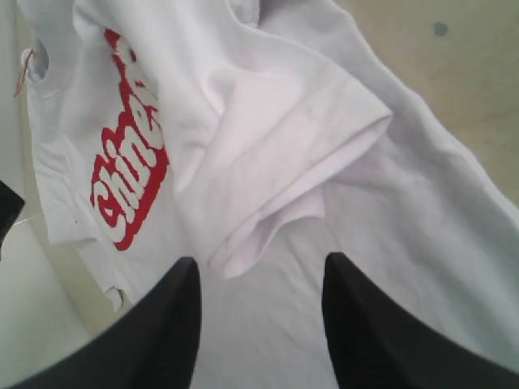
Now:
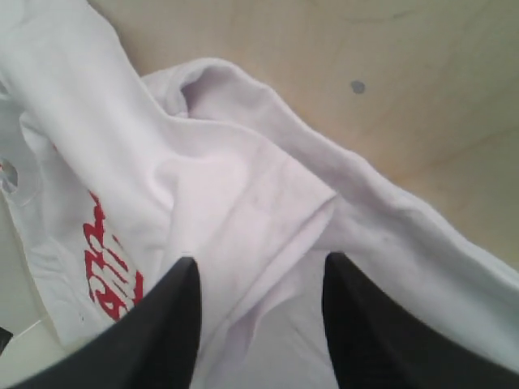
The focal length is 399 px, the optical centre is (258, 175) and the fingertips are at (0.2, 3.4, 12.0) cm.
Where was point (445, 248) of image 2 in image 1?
[476, 195]
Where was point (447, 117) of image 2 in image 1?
out of view
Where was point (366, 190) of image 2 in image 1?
[416, 130]
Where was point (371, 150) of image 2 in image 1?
[434, 94]
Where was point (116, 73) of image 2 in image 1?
out of view
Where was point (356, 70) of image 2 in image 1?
[443, 13]
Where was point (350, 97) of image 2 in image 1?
[430, 38]
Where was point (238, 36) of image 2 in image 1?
out of view
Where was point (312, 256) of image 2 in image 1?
[338, 189]
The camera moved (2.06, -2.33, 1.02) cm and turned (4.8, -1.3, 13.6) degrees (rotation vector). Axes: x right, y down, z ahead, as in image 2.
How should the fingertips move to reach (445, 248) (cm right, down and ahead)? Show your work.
Same point in image 1: (476, 195)
Lens distortion: small
Without the rotation = (476, 195) rotated by (-4.8, 1.3, -13.6) degrees = (491, 175)
Disparity in y = 175 - 248 = -73 px
Pixels from centre = 175 - 175 = 0 px
Depth = (focal length · move down - pixels from centre · move ahead) / disparity = (399 · (-2.33) - 0 · 1.02) / (-73) = (-929.67 - 0) / (-73) = -929.67 / (-73) = 12.7 cm
Right of the camera = (x - centre x) · depth / focal length = (445 - 258) · 12.7 / 399 = 6.0 cm
Down from the camera = (y - centre y) · depth / focal length = (248 - 175) · 12.7 / 399 = 2.3 cm
From the fingertips = (right, down, depth) - fingertips = (6.0, 2.3, 12.7) - (0.2, 3.4, 12.0) = (5.8, -1.1, 0.7) cm
Would closing now pinch that exact spot? no
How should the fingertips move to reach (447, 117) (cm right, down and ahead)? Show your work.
Same point in image 1: out of view, so can't triangulate
Depth ≈ 11.5 cm
Right of the camera = (x - centre x) · depth / focal length = (447 - 258) · 11.5 / 399 = 5.4 cm
Down from the camera = (y - centre y) · depth / focal length = (117 - 175) · 11.5 / 399 = -1.7 cm
From the fingertips = (right, down, depth) - fingertips = (5.4, -1.7, 11.5) - (0.2, 3.4, 12.0) = (5.2, -5.1, -0.5) cm
Would closing now pinch that exact spot? no
